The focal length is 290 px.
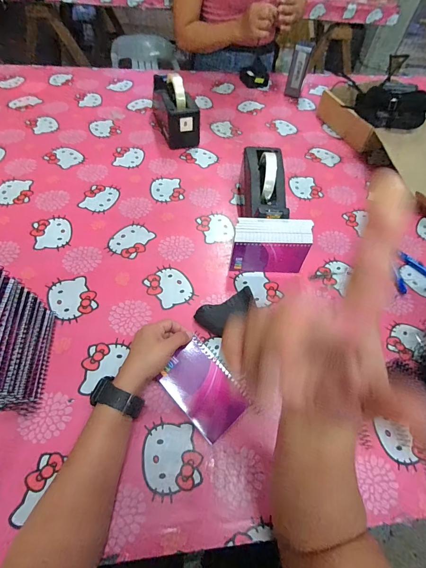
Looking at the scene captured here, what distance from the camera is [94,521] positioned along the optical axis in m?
0.306

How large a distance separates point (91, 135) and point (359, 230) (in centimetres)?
69.1

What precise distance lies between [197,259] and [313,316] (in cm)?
23.4

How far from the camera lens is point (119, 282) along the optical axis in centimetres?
51.8

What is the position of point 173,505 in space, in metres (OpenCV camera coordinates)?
(-0.048, 0.268, 0.356)

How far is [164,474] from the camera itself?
1.220 feet

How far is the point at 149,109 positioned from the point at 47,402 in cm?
79.5

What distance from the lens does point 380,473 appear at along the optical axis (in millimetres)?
388

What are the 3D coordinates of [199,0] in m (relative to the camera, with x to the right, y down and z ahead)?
(-0.041, -0.841, 0.874)

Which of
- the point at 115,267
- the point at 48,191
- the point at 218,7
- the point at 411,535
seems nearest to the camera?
the point at 115,267

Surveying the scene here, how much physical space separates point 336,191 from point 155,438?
631mm

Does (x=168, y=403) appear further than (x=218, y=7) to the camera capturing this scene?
No

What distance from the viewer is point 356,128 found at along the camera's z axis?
0.757m

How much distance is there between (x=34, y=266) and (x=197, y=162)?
1.415ft

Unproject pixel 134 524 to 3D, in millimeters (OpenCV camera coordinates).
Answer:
(-92, 280, 344)

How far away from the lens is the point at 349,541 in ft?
0.884

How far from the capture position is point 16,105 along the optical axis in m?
0.808

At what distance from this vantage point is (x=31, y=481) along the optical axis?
35.8 centimetres

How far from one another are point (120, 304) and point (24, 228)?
0.855ft

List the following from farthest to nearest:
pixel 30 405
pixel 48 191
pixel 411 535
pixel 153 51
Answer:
pixel 153 51 > pixel 411 535 > pixel 48 191 > pixel 30 405

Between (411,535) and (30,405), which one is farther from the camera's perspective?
(411,535)

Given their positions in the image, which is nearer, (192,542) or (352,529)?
(352,529)

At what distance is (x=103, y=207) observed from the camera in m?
0.616
